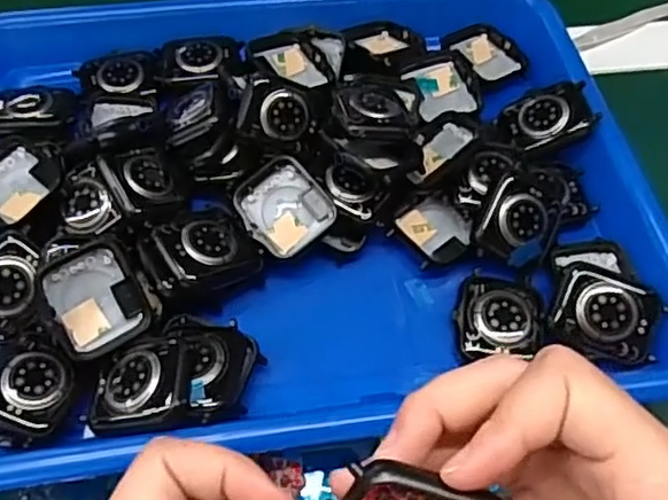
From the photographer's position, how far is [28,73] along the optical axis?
0.371m

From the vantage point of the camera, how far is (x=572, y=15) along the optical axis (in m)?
2.167

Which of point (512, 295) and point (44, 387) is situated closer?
point (44, 387)

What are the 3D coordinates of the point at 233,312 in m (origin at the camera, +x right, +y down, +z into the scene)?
(-0.045, 0.027, 0.310)

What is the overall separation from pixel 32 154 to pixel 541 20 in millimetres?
280

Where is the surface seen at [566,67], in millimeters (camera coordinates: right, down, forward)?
(123, -98, 379)

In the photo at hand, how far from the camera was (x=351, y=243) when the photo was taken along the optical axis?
32.7 cm

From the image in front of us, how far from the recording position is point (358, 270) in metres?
0.329

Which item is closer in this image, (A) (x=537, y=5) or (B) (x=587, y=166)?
(B) (x=587, y=166)

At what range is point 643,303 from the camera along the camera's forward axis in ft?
1.024

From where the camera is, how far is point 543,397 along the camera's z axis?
0.191 meters

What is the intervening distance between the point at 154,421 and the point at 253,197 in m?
0.111

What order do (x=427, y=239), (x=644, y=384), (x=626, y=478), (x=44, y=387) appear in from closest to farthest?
(x=626, y=478), (x=44, y=387), (x=644, y=384), (x=427, y=239)

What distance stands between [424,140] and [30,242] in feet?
0.624

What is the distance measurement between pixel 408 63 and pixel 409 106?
0.035m

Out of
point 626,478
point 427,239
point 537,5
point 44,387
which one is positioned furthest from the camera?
point 537,5

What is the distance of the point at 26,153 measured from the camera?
31.3cm

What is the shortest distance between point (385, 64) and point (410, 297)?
0.121m

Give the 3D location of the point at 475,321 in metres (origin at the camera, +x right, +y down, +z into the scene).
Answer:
(0.060, 0.030, 0.307)

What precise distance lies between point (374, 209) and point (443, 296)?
1.97 inches

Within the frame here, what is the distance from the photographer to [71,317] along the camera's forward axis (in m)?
0.274

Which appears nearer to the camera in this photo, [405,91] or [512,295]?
[512,295]

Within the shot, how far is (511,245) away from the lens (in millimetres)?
320
